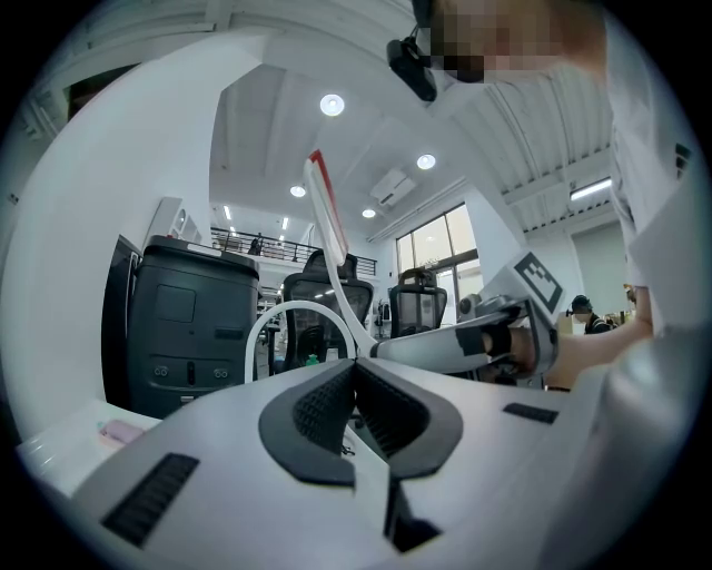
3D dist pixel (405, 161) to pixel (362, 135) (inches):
51.1
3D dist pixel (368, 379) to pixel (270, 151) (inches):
211.8
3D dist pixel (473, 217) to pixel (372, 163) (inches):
114.1
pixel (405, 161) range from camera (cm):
371.3
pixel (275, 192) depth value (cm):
462.6
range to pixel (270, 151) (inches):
137.7
